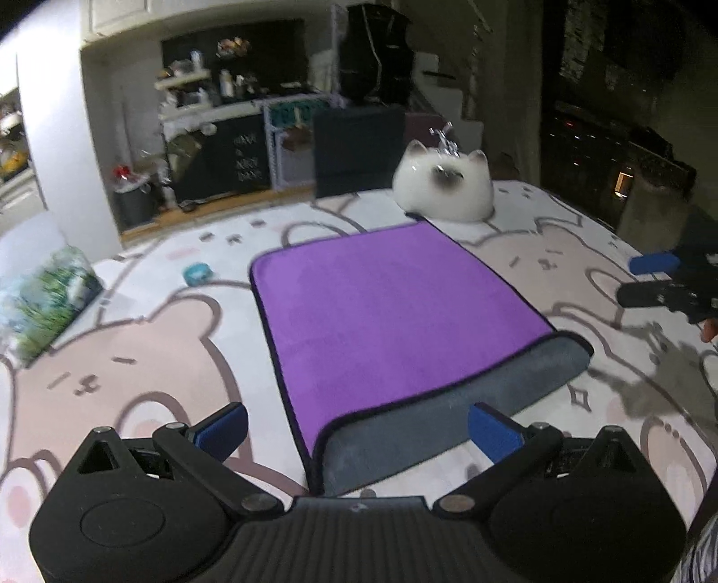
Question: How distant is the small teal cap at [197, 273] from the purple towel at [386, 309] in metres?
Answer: 0.251

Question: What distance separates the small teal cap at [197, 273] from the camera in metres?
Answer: 0.401

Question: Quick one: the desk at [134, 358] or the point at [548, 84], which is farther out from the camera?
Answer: point at [548, 84]

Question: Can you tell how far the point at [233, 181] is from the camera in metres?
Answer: 1.849

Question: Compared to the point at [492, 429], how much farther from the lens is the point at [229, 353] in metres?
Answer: 0.196

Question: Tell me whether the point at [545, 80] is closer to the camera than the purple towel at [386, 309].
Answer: No.

